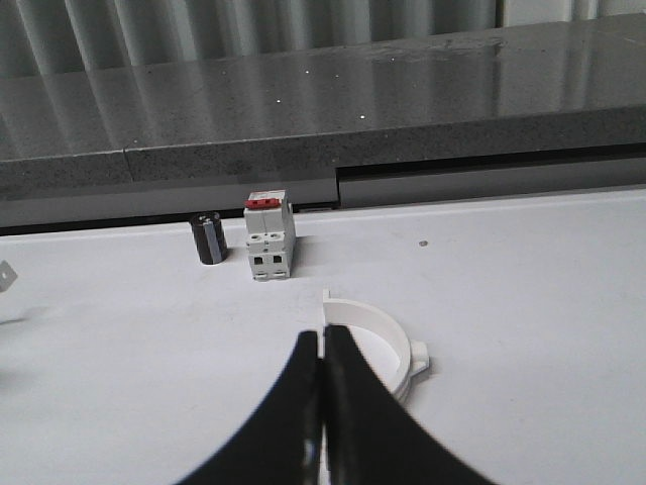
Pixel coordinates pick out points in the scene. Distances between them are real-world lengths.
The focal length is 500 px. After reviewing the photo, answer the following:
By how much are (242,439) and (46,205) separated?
0.628 metres

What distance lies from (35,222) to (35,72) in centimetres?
67.8

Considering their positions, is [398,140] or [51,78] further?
[51,78]

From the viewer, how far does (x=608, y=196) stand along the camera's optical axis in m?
0.537

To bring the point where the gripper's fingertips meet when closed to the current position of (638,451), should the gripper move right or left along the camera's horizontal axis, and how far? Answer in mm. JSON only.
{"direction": "right", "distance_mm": 174}

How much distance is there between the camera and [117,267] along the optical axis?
0.514m

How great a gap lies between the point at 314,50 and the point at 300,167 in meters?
0.557

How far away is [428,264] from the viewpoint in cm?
46.1

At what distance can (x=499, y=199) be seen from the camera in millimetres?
556

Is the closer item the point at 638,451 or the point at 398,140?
the point at 638,451

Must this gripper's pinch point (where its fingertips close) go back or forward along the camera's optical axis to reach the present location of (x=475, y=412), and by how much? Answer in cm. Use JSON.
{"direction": "forward", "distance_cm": 19.5}

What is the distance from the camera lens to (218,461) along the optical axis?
0.066m

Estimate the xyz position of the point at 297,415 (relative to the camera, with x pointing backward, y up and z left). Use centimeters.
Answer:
(-7.8, -2.9, 0.3)

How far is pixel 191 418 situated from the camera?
33.2 centimetres

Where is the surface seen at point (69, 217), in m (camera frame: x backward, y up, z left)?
(-0.614, 0.016, 0.307)

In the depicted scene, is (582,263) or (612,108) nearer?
(582,263)

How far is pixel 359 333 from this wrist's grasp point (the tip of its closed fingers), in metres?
0.277

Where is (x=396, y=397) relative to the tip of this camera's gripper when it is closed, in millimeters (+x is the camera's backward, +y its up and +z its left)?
(-197, -73, -45)

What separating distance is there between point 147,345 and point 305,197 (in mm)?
255

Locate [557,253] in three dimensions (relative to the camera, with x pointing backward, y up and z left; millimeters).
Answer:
(-454, -20, -216)

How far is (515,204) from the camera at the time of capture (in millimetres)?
542

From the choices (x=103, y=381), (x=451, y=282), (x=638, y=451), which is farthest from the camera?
(x=451, y=282)

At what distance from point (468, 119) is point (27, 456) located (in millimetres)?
466

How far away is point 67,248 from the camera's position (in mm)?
563

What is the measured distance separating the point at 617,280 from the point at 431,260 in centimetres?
15.0

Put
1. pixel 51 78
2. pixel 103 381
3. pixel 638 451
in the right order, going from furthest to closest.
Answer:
1. pixel 51 78
2. pixel 103 381
3. pixel 638 451

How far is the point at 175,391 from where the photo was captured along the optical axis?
35.4 centimetres
